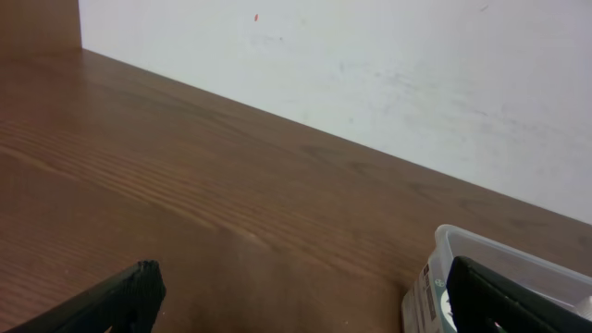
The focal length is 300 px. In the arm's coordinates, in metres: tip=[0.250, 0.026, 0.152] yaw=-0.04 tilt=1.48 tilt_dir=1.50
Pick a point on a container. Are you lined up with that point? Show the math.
Container: at (556, 282)
Going straight down, the gripper lands: below the picture
Error right in the picture ≈ 0.281 m
Error up in the picture ≈ 0.119 m
Picture right, in the arm's axes = (cos(yaw), sin(yaw)) = (cos(-0.04), sin(-0.04)) = (0.999, -0.040)
Picture up, in the arm's axes = (-sin(yaw), cos(yaw)) = (0.040, 0.999)
Move = error right × picture right + error up × picture up = 0.281 × (0.999, -0.040) + 0.119 × (0.040, 0.999) = (0.285, 0.108) m
Target = tip + move = (0.250, 0.026) + (0.285, 0.108) = (0.535, 0.134) m
Length of the move = √(0.285² + 0.108²) = 0.305 m
Lined up (within 0.02 m)? 0.305 ≥ 0.02, so no
